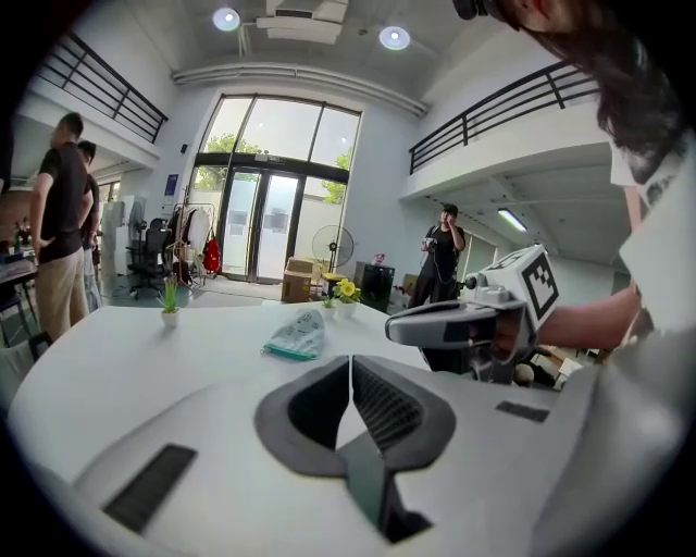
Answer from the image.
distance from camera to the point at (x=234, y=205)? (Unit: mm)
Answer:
About 2850 mm from the camera.
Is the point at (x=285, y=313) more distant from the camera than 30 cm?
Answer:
Yes
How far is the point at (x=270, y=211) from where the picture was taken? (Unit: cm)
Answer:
The point at (x=270, y=211) sits about 306.8 cm away.
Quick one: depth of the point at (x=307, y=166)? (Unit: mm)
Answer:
It's about 3017 mm away.
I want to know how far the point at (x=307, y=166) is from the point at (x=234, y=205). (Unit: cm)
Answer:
I'd say 172.5 cm.
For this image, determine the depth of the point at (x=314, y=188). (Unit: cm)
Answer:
That's 321.8 cm.
